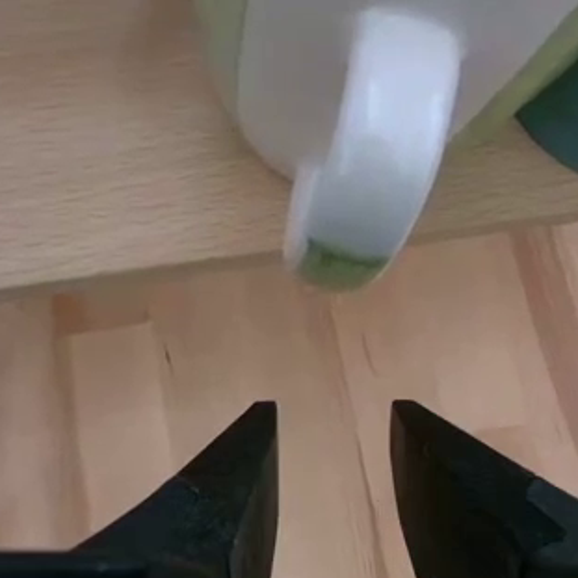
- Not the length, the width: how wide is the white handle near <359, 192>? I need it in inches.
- 0.6 inches.
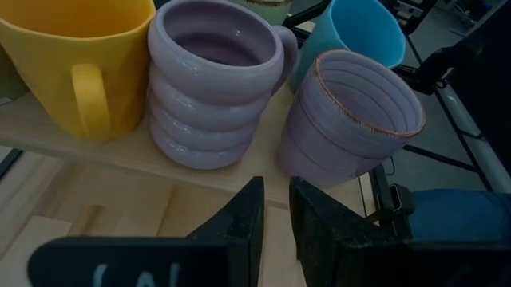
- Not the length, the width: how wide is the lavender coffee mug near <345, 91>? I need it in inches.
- 3.2 inches.
